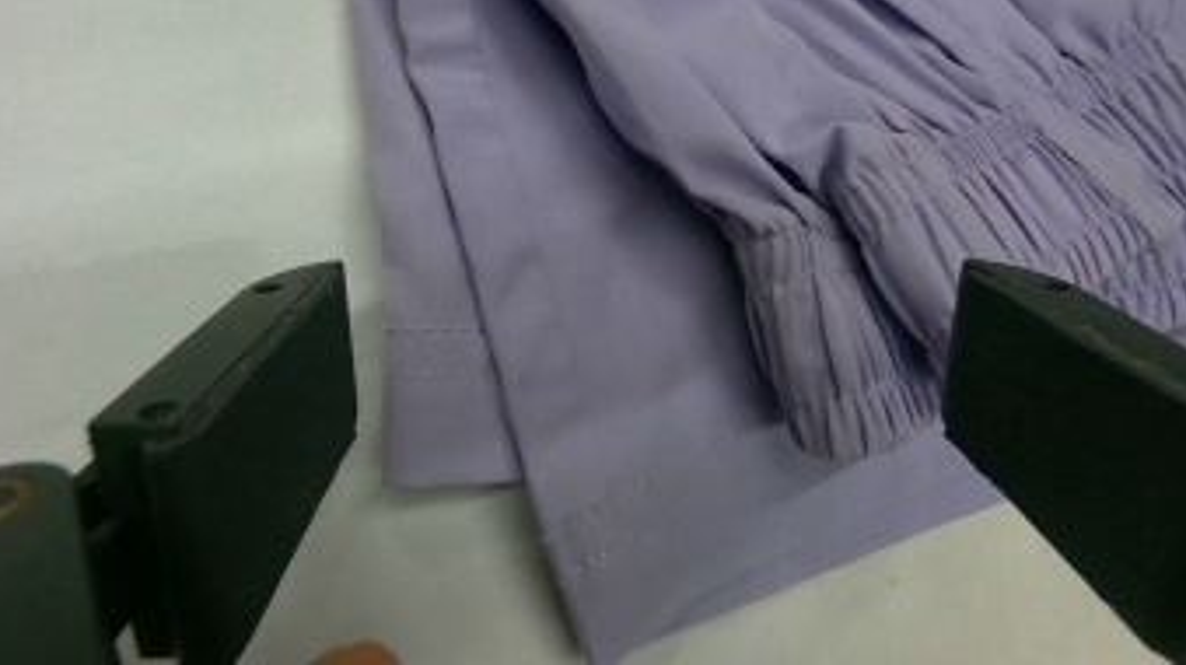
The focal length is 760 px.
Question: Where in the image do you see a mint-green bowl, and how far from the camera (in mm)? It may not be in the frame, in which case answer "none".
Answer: none

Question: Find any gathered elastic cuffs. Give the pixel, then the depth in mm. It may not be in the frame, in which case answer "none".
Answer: (900, 334), 123 mm

